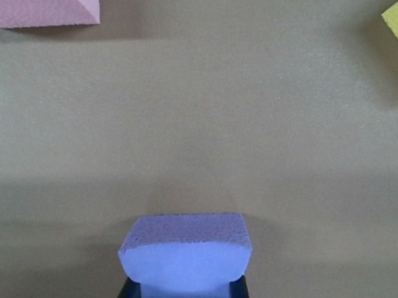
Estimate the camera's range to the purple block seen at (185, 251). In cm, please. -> 14.0 cm
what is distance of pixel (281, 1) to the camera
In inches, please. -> 7.9 in
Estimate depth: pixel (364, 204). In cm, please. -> 20.2 cm
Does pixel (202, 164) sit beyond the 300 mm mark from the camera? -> no
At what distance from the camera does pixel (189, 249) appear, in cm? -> 14.0 cm
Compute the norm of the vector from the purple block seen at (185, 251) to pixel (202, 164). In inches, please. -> 2.9 in
